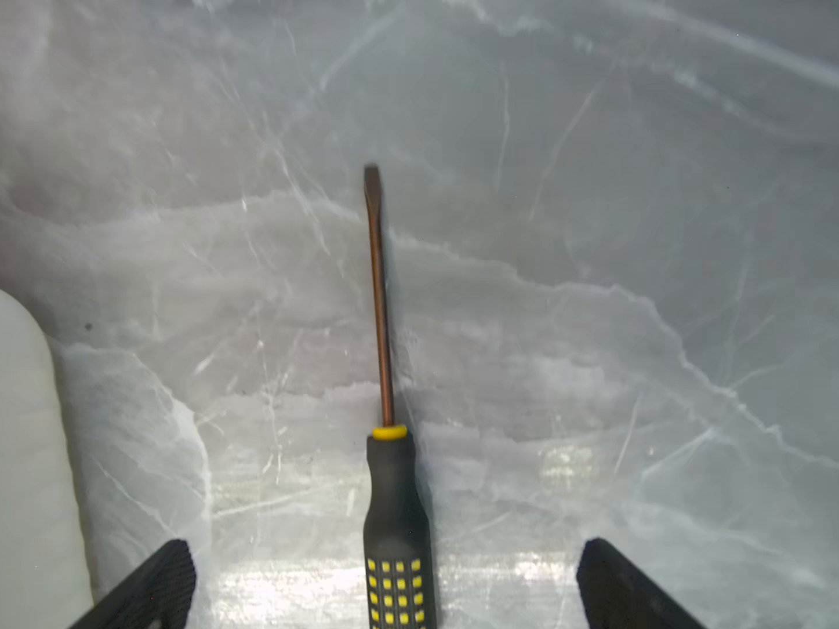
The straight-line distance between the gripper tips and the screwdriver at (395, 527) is 0.05 meters.
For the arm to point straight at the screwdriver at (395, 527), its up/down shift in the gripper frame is 0.04 meters down.
